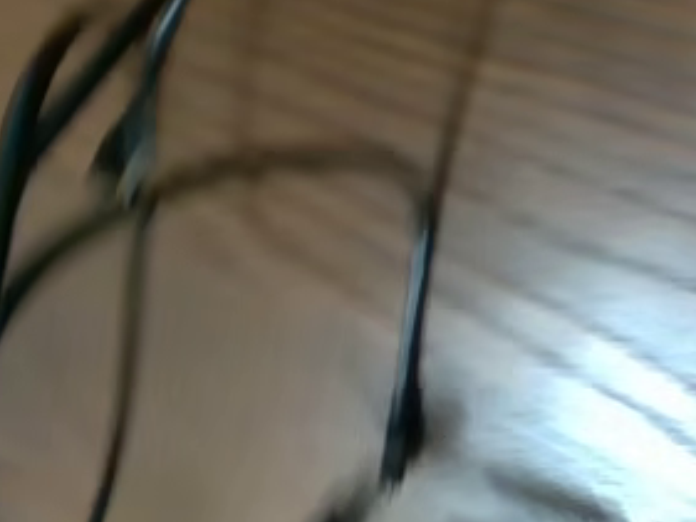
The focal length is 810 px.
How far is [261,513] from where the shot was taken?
30.8 cm

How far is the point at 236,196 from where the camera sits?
25.7 centimetres

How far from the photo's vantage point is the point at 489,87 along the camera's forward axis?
19.3 cm

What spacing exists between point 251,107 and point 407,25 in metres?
0.061

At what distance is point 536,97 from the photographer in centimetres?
18.6

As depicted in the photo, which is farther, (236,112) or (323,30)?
(236,112)

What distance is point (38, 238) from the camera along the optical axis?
338 millimetres

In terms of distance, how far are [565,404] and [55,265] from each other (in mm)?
223

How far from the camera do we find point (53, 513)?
42.3cm

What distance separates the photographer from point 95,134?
11.41 inches

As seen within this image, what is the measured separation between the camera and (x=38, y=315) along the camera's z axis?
1.179 feet

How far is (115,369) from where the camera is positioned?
0.336 metres

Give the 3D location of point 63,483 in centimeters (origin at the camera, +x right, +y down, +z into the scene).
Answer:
(-14.4, 11.3, 40.3)

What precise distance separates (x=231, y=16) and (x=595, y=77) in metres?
0.109

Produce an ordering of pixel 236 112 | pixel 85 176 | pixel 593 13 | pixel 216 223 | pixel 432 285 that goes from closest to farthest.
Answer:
pixel 593 13
pixel 432 285
pixel 236 112
pixel 216 223
pixel 85 176

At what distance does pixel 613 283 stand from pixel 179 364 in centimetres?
17.6

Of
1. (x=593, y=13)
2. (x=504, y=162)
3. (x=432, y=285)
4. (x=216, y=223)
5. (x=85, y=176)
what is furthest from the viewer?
(x=85, y=176)

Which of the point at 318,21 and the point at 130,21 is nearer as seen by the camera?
the point at 318,21

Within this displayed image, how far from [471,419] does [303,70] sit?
0.360 feet

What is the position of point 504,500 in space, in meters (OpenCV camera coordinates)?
(0.046, 0.070, 0.234)

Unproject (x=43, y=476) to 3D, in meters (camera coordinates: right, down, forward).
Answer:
(-0.158, 0.112, 0.414)

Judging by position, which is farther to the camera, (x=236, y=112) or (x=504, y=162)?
(x=236, y=112)

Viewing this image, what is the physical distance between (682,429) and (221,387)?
164 mm
